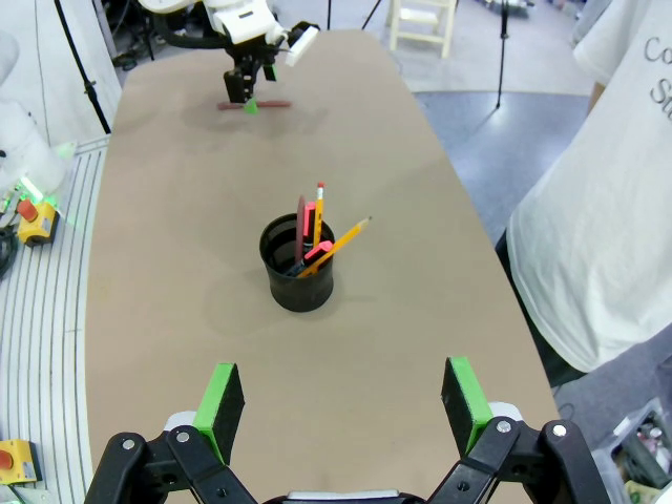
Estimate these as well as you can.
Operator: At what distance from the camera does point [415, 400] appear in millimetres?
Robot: 426 mm
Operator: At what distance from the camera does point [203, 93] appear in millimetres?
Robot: 691 mm
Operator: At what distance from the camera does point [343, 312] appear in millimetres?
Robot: 480 mm
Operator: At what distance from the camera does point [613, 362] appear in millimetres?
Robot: 1358 mm
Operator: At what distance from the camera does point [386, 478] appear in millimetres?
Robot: 381 mm
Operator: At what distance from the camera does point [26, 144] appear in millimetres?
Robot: 602 mm
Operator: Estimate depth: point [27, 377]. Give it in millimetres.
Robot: 529 mm
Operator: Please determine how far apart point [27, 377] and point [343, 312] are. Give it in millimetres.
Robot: 612 mm
